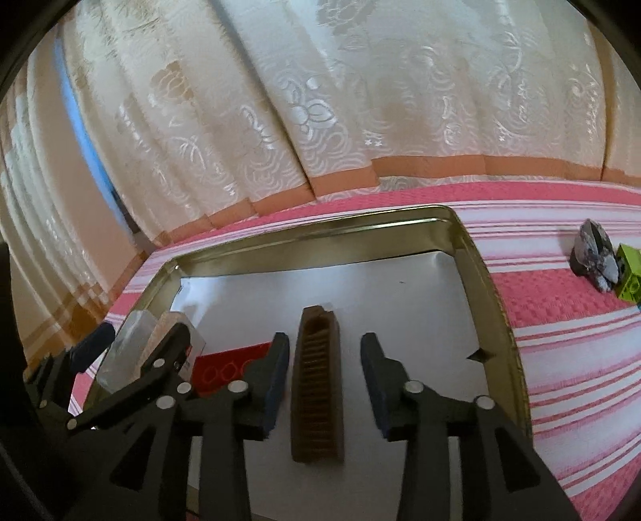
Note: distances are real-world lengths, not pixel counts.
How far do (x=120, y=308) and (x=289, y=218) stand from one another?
13.27 inches

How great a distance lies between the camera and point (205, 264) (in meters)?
0.243

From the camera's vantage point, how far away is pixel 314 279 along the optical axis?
20.9 cm

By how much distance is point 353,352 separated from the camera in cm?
14.8

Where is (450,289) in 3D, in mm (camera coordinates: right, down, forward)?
(88, 9, 154)

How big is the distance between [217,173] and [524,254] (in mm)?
396

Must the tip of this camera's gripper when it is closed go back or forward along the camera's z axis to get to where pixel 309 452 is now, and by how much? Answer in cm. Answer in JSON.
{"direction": "back", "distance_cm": 3.3}

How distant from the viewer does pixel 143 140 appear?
0.272 meters

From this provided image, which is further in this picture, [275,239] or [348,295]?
[275,239]

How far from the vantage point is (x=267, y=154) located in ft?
0.950

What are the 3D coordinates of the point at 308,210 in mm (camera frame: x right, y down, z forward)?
(-20, -90, 331)

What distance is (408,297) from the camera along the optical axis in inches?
6.47

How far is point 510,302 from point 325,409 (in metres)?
0.144

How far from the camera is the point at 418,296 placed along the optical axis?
0.161 m

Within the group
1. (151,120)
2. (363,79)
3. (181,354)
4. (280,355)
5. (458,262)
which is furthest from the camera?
(151,120)

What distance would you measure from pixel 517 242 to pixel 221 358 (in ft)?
0.859

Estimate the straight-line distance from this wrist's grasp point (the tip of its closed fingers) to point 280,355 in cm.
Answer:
3.8

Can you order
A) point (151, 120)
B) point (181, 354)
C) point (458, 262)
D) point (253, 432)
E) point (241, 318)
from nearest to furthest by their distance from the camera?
point (253, 432) < point (181, 354) < point (458, 262) < point (241, 318) < point (151, 120)

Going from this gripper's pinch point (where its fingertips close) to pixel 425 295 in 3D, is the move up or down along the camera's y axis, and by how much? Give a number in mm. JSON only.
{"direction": "up", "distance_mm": 23}

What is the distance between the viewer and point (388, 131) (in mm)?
266

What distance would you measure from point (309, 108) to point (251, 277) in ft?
0.652

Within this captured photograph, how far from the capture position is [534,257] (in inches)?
6.10

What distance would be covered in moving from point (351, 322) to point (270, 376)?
9.1cm

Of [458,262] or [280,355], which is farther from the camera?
[458,262]

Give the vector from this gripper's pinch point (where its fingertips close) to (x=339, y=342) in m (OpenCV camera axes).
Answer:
(0.009, 0.005, 0.021)

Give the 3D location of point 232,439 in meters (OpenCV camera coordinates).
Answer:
(-0.024, 0.044, 0.053)

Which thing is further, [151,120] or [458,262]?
[151,120]
